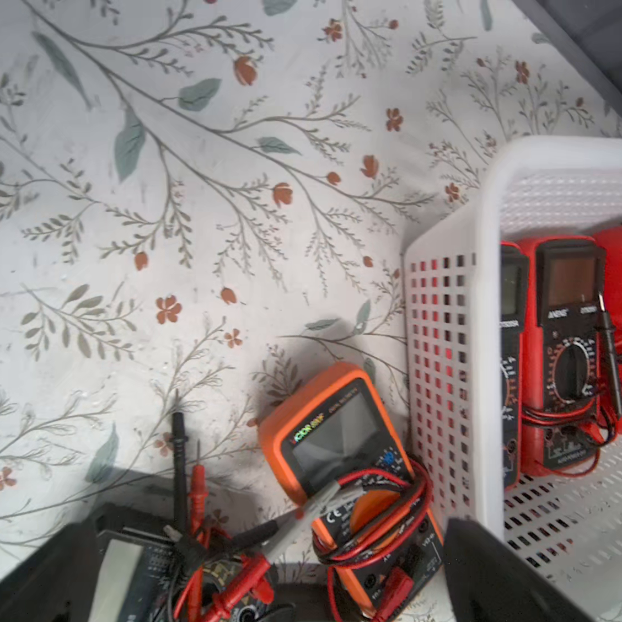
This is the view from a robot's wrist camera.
Tell the distance of the fingers tips to the smooth white plastic basket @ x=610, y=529. Give it in inches.
Answer:
12.6
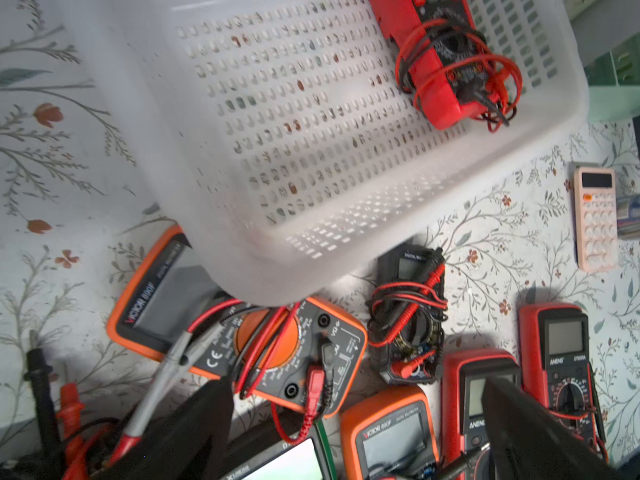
Tell the distance of the fingers tips to the red multimeter @ x=470, y=367. Give it in inches.
Answer:
8.6
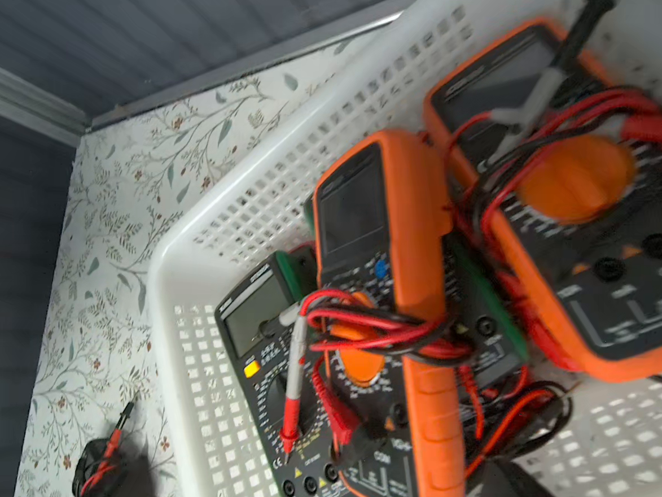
Tell the distance of the fingers tips to the Victor multimeter @ x=278, y=282. Give it in inches.
Answer:
8.5
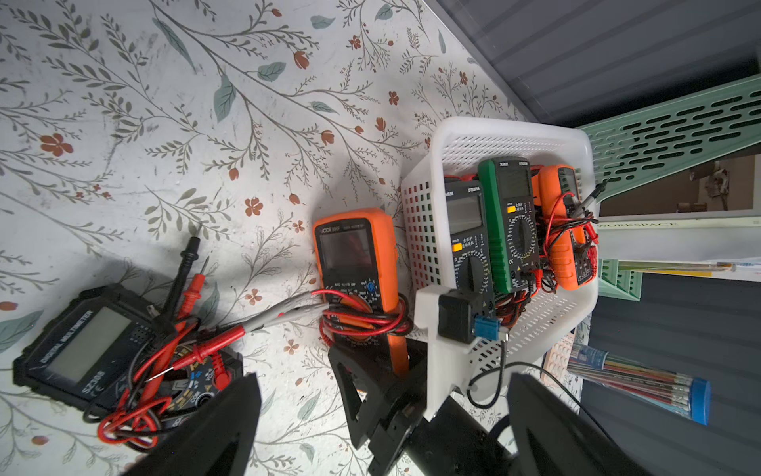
Tell the distance of the fingers tips to the black multimeter @ x=72, y=365. Give it in inches.
Answer:
8.4
